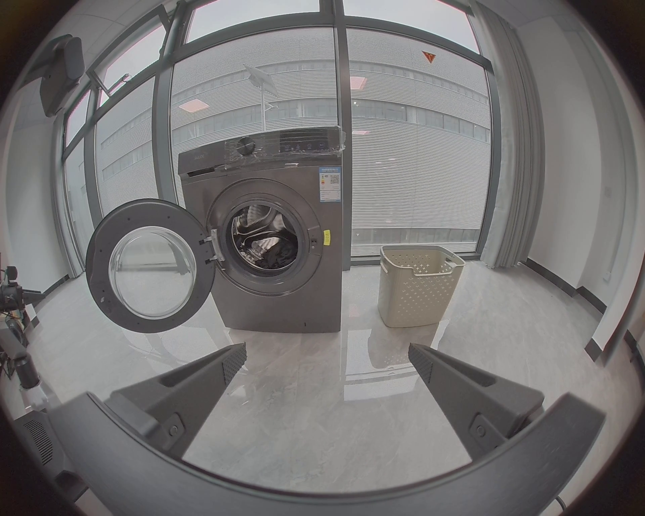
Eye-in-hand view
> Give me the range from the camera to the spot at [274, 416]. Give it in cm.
Estimated at 44.6cm.
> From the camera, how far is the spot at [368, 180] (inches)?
Estimated at 46.4in.
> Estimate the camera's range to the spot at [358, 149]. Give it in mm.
I'd estimate 1077mm.
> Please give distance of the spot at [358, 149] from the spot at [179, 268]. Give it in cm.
I get 122.1cm.
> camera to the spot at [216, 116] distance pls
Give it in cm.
About 96.5cm.
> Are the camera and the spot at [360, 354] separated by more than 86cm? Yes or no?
No.
